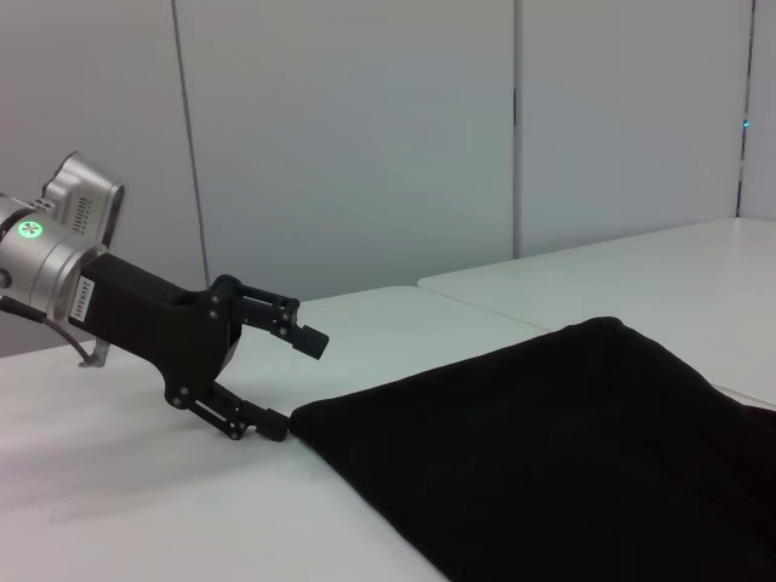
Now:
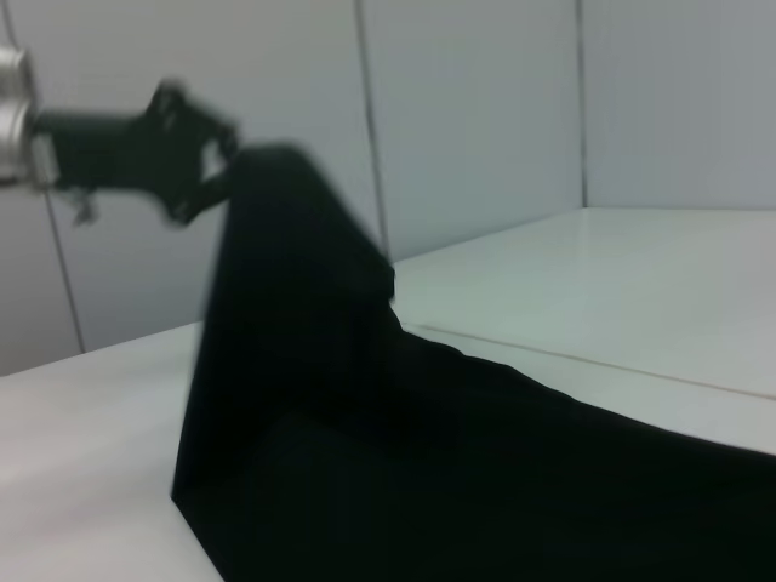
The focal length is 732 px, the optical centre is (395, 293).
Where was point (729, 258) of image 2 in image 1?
out of view
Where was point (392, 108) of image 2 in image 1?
[541, 95]
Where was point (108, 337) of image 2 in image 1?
hidden
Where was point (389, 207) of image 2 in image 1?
[525, 199]
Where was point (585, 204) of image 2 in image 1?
[737, 212]
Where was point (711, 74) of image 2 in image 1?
out of view
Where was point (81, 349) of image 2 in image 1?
hidden
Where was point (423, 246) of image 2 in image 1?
[556, 243]
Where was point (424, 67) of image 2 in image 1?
[581, 54]
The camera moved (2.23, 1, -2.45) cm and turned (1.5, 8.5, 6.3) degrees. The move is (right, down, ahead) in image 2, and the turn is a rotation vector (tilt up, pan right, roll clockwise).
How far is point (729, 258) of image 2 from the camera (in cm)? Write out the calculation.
In image 1: out of view, so can't triangulate
Depth ≈ 79.1 cm
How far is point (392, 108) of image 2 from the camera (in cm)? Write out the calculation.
In image 1: (541, 95)
Lens distortion: small
Corrected for the turn = (541, 95) rotated by (-1.5, -8.5, -6.3) degrees = (409, 110)
Parallax in x = 409 − 392 = 17 px
Pixels from centre = 409 − 395 = 14 px
Depth = (focal length × move right − pixels from centre × move ahead) ÷ parallax = (732 × 2.23 − 14 × (-2.45)) ÷ 17 = (1632.36 − (-34.3)) ÷ 17 = 1666.66 ÷ 17 = 98.0 cm
